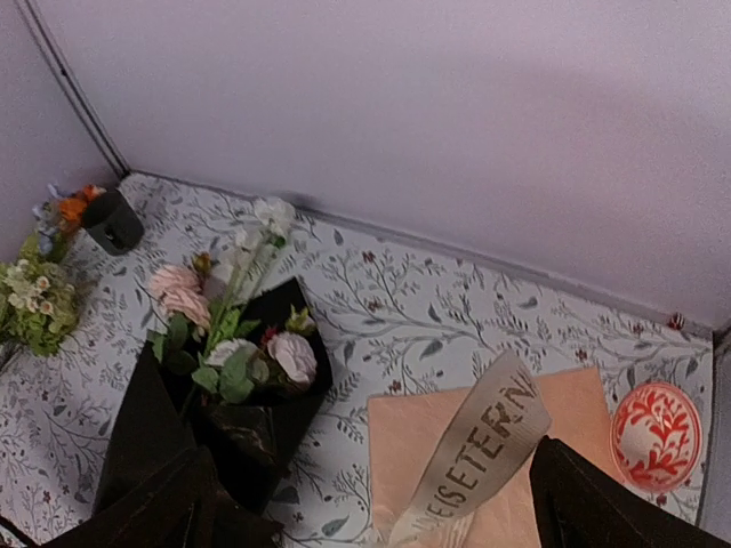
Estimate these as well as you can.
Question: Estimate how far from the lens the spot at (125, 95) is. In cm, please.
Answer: About 54.8 centimetres

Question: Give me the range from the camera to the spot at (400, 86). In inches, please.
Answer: About 14.0 inches

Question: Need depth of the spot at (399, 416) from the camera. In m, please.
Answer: About 0.394 metres

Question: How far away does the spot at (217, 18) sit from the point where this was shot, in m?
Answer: About 0.360 metres

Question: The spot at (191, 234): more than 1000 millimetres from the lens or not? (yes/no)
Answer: No

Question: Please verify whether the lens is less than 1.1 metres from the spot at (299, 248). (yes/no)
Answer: Yes

